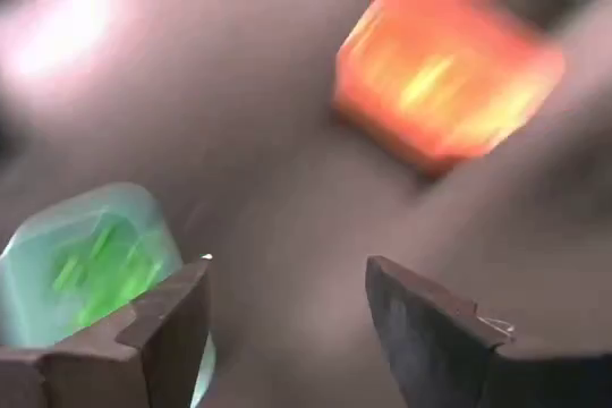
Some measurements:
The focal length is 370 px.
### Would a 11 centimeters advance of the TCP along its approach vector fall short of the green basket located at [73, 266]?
Yes.

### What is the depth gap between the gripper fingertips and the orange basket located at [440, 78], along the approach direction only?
24.3 centimeters.

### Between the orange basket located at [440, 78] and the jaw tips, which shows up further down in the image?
The jaw tips.

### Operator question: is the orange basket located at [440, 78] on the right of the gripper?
Yes.

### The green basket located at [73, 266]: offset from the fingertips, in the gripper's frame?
Left by 15.1 centimeters; down by 8.2 centimeters; forward by 15.0 centimeters.

